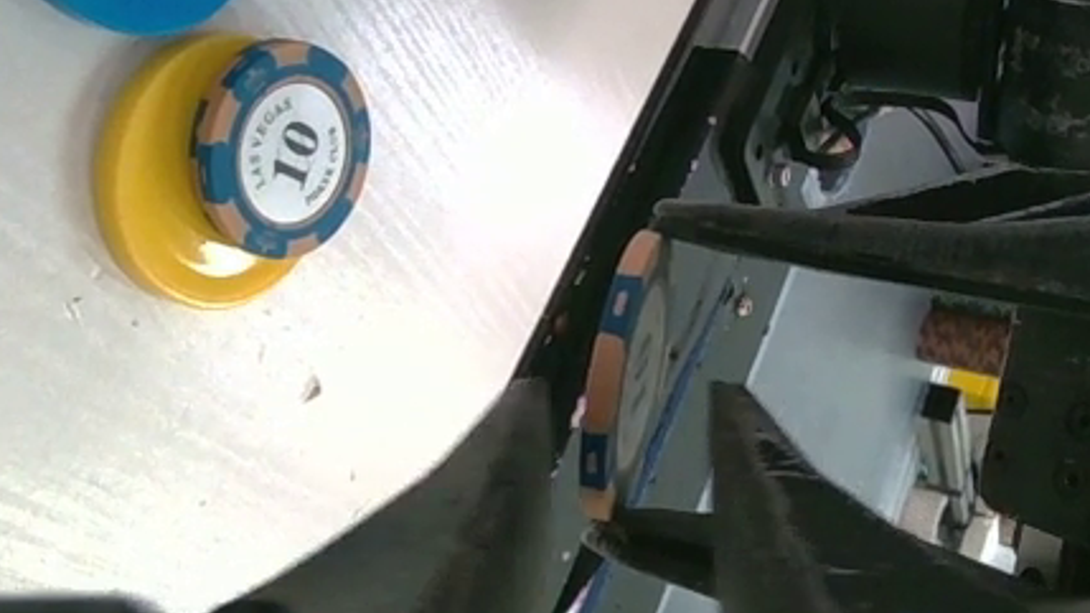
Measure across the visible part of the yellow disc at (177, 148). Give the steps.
True span: about 4.6 cm
Edge pixels: (160, 51), (207, 306)
Apparent span = sqrt((207 - 160)^2 + (306 - 51)^2) = 259 px
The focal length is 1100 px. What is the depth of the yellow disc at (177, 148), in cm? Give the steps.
Distance from the camera = focal length * true span / apparent span = 1100 * 4.6 / 259 = 19.5 cm
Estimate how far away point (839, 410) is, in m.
0.63
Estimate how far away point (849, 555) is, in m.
0.09
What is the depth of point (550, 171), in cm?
30.4
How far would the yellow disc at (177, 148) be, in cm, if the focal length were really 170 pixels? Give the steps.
Distance from the camera = focal length * true span / apparent span = 170 * 4.6 / 259 = 3.0 cm
